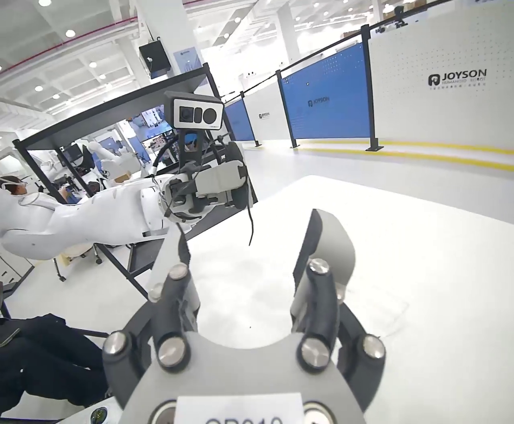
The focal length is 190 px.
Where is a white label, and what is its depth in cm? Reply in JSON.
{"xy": [282, 408], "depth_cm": 4.7}
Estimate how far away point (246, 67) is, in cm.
436.8
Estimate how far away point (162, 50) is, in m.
2.35
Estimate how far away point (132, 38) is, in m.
3.32
